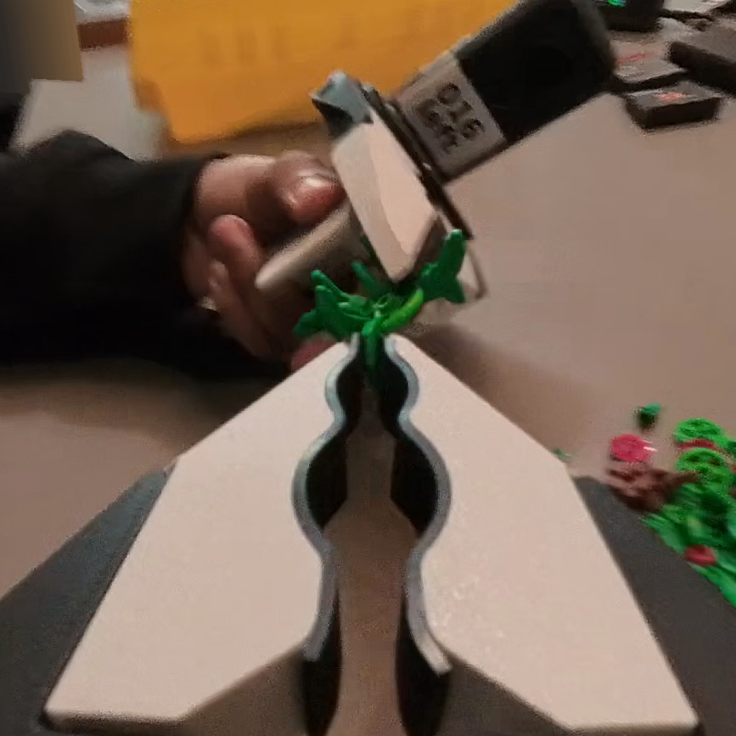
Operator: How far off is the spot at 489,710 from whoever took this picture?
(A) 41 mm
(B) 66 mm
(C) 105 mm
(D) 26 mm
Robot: B
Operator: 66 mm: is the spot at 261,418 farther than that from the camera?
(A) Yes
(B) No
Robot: A
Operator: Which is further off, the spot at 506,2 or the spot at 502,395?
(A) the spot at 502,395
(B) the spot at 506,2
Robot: B
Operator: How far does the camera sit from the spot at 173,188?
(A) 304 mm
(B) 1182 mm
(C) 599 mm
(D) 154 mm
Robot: A
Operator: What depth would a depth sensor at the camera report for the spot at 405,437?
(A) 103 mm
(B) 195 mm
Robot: A
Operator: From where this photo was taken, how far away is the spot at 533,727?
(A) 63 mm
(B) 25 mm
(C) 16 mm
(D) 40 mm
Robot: A
